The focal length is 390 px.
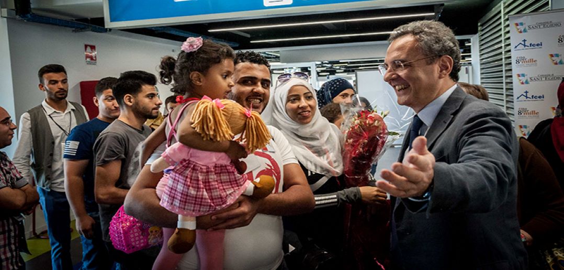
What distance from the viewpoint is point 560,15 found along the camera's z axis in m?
4.11

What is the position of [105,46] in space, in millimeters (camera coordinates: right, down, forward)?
(-3521, -1758, 7699)

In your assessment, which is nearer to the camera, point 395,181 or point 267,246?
point 395,181

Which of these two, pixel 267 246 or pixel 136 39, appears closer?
pixel 267 246

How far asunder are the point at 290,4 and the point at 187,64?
4.86 feet

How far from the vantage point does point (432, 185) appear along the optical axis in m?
1.04

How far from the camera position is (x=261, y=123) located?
138cm

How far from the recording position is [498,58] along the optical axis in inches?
274

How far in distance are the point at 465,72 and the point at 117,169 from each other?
9.86 meters

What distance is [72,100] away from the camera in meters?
6.73

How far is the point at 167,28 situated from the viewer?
8203 millimetres

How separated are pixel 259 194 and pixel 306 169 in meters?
0.84

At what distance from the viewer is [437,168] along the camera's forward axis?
1.04 meters

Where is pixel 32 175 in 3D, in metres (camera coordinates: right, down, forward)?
(-3.50, 0.56, 5.41)

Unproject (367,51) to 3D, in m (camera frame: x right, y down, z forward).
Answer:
(2.48, -2.42, 11.20)

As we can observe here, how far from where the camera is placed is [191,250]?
1.50m

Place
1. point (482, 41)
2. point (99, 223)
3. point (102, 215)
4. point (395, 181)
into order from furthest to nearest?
1. point (482, 41)
2. point (99, 223)
3. point (102, 215)
4. point (395, 181)

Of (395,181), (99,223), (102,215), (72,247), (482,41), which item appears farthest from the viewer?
(482,41)

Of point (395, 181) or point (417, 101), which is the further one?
point (417, 101)

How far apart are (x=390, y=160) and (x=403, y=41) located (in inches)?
212

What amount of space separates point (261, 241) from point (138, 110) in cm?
179

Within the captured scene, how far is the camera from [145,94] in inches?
117

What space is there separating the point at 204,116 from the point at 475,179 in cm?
82
